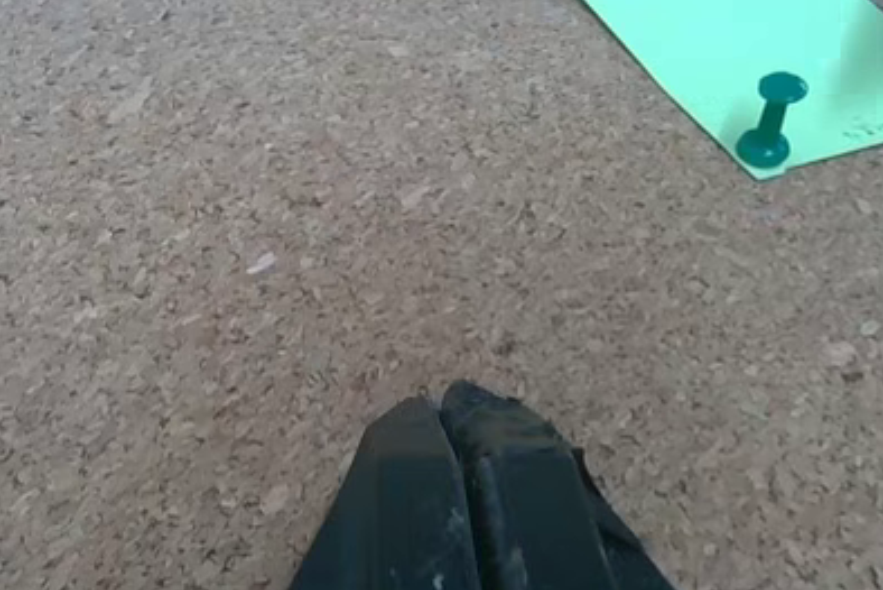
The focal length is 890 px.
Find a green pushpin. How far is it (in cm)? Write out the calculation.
Position in the image: (765, 149)
Endpoints: (755, 167), (790, 75)
Size in the image = √((790 − 755)² + (167 − 75)²) = 98 px
Real size ≈ 1.4 cm
Distance from the camera = focal length × real size ÷ size in the image = 890 × 1.4 ÷ 98 = 12.7 cm
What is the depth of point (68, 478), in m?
0.102
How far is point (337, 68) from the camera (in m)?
0.149
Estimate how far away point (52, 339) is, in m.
0.113
